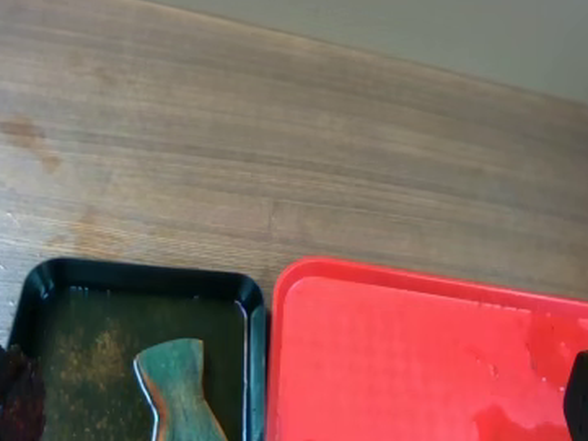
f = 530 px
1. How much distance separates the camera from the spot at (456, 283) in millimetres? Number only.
530
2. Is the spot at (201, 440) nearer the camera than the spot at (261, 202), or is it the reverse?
spot at (201, 440)
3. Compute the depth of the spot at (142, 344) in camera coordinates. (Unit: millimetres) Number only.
436
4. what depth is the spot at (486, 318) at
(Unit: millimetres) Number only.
534
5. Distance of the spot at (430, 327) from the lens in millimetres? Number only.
512
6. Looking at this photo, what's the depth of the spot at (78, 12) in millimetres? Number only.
621
